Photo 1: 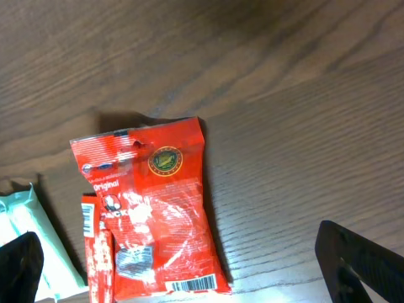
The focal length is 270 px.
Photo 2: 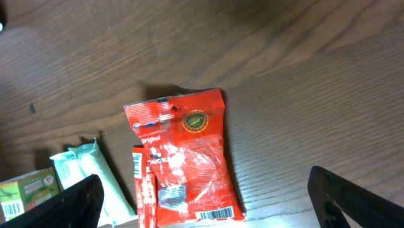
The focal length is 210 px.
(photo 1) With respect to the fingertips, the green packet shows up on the left side of the frame.
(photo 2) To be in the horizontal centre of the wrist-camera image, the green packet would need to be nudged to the right.
